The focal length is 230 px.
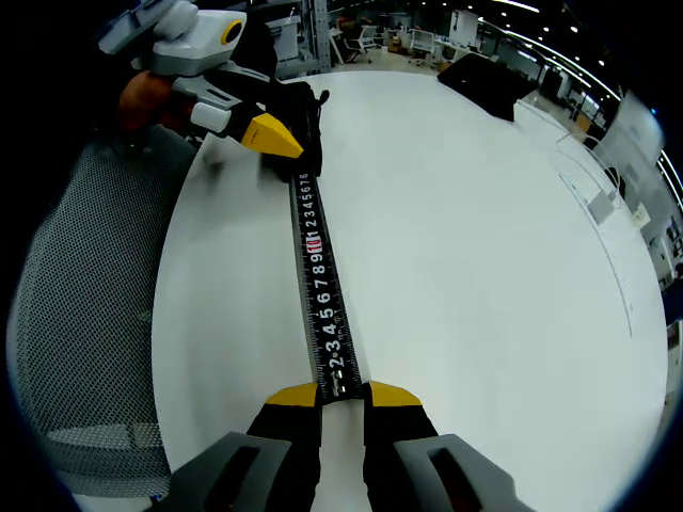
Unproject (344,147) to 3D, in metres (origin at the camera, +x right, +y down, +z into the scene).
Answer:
(0.001, -0.136, 0.224)

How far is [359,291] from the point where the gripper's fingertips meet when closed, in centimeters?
5.5

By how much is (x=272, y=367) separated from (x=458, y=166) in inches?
10.29

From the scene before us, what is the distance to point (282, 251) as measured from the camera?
6.59 inches

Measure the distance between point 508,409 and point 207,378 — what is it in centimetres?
21.7

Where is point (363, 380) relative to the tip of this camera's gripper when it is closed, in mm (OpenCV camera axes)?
(8, 5, 0)

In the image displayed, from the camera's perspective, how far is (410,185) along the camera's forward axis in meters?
0.20

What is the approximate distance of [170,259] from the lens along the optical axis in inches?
6.67

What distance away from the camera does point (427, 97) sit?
31.0 centimetres

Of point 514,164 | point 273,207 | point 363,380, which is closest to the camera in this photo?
point 363,380

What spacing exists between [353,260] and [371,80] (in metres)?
0.44

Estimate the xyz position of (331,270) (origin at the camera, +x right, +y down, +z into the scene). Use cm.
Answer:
(-0.7, 0.0, 13.6)

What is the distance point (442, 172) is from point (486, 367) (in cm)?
18.9

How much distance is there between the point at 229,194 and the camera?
201mm

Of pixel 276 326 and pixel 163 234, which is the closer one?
pixel 276 326

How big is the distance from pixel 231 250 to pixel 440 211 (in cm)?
18.1

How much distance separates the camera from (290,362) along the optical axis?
0.433 feet

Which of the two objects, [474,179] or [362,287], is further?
[474,179]

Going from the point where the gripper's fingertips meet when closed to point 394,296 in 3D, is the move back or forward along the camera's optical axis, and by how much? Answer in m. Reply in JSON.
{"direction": "forward", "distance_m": 0.024}

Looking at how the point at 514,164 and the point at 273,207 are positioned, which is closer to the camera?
the point at 273,207

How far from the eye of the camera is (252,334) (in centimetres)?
14.0

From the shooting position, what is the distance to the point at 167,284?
158mm

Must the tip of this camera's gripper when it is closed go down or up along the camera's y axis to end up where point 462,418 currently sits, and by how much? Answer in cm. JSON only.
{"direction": "down", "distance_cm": 3.5}

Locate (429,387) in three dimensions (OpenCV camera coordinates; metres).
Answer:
(0.054, 0.074, 0.122)

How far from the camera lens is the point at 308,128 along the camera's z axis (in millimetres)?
170

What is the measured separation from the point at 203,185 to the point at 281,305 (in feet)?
0.61

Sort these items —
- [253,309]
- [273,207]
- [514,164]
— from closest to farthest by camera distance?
[253,309], [273,207], [514,164]
